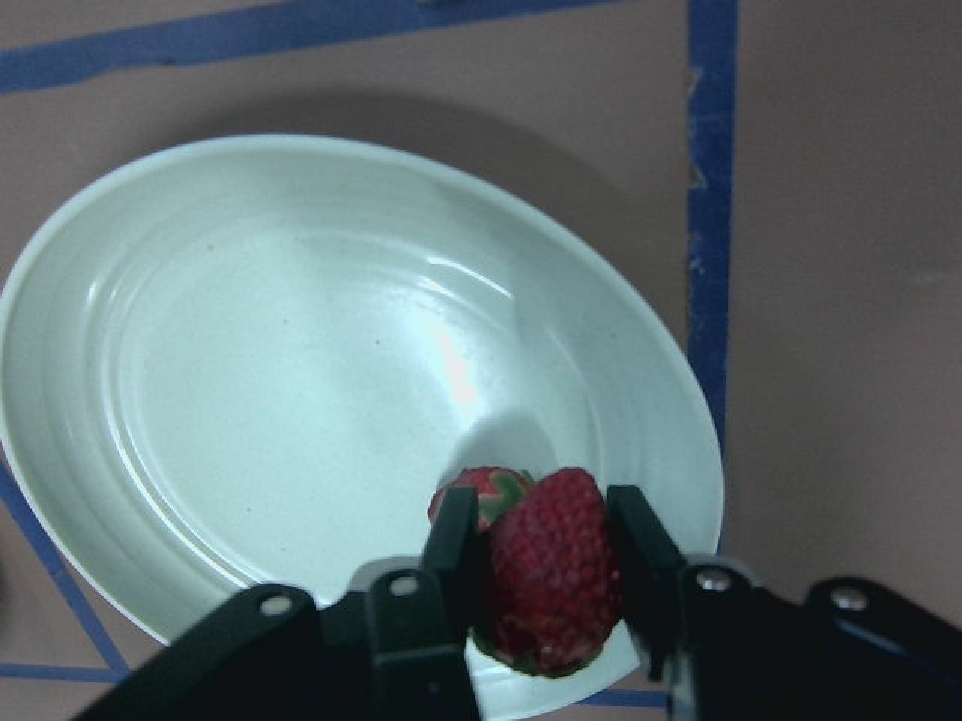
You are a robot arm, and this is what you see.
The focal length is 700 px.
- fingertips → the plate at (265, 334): 3.5 inches
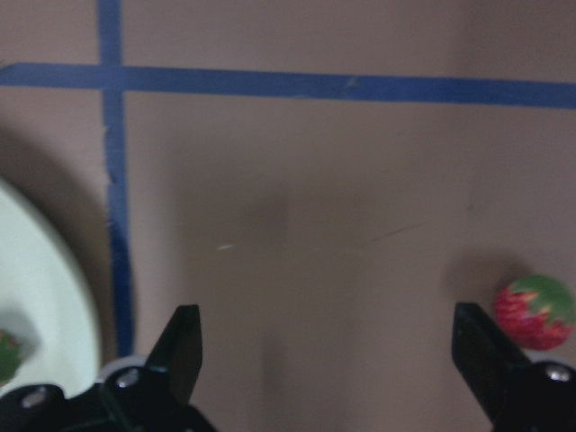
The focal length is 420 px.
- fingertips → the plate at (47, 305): 5.2 inches
